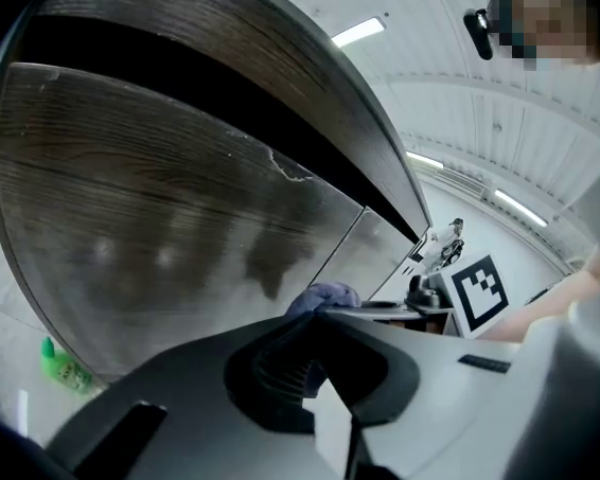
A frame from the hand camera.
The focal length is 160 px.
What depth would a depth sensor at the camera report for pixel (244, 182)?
About 11.3 centimetres.
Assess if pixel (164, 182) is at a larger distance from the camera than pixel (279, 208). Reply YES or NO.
NO.
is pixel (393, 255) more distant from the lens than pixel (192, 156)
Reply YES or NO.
YES.
